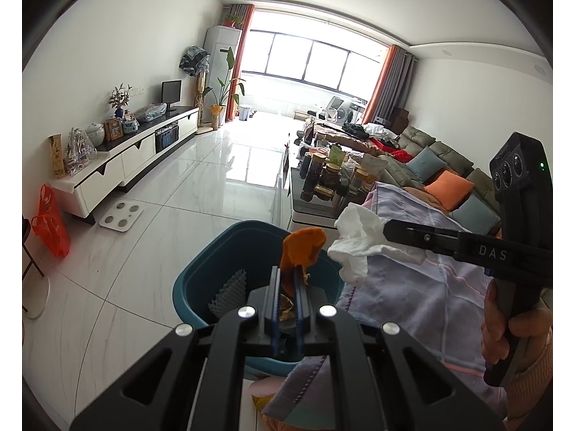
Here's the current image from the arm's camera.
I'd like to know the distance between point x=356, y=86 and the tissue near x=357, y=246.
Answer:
5131 millimetres
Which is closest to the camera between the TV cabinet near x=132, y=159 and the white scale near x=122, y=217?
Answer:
The white scale
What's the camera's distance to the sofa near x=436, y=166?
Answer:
1721 millimetres
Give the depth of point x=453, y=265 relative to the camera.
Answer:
257 millimetres
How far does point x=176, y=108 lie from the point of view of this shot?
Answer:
1981 millimetres
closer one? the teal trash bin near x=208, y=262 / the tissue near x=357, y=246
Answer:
The tissue
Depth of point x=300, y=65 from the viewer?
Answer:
3695 millimetres
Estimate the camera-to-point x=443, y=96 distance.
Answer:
1928 millimetres
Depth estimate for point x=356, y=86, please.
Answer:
3867 millimetres
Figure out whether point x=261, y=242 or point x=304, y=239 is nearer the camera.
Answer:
Point x=304, y=239
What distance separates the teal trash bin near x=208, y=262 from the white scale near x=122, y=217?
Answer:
1285 millimetres
